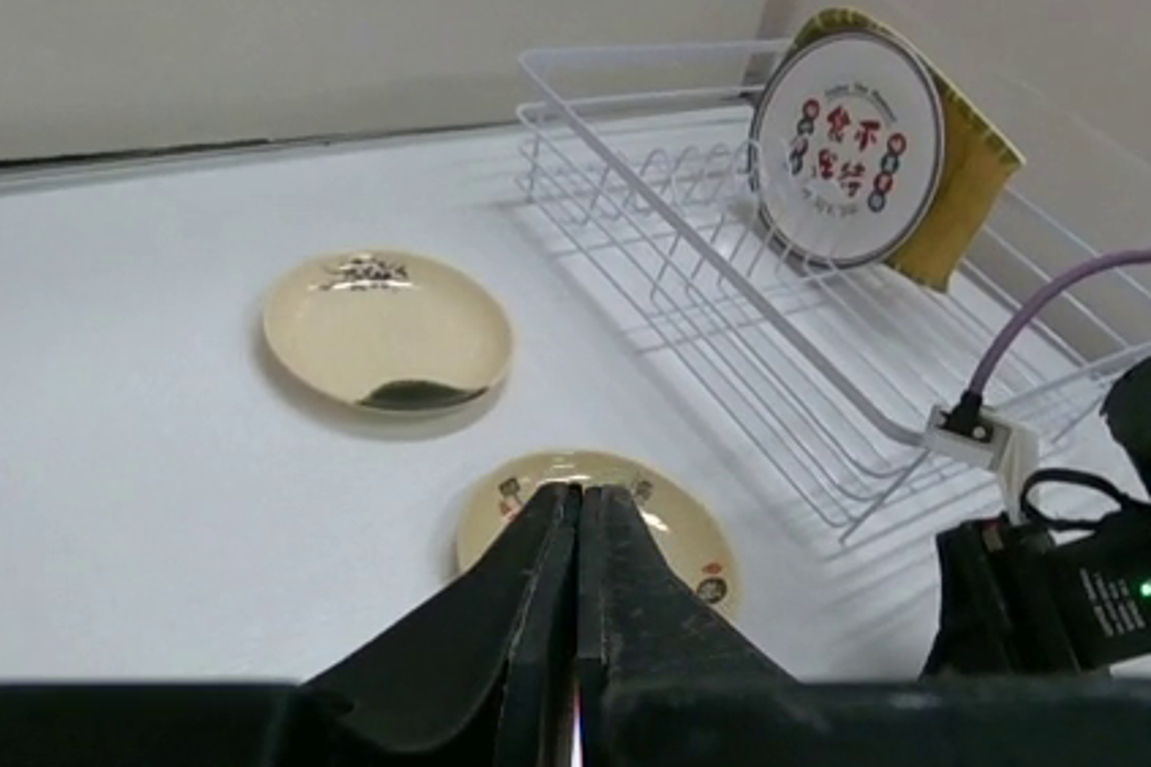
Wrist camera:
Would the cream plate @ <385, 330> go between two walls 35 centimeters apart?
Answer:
Yes.
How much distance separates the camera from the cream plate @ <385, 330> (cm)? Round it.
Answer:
66 centimeters.
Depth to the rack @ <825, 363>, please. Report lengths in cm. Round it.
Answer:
69 centimeters.
